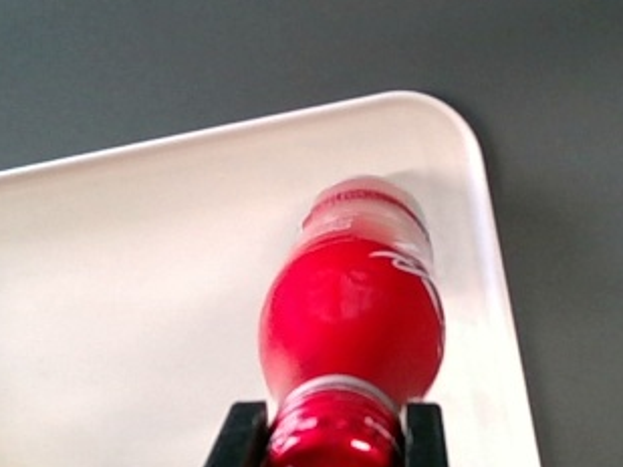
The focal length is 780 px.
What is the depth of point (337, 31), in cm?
33.7
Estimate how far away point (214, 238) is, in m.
0.34
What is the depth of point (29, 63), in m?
0.35
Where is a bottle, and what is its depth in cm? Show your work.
Position in the image: (353, 317)
Edge pixels: (263, 370), (438, 370)
Apparent size = 438 − 263 = 175 px
Real size ≈ 4.1 cm
Depth = focal length × real size ÷ apparent size = 780 × 4.1 ÷ 175 = 18.3 cm
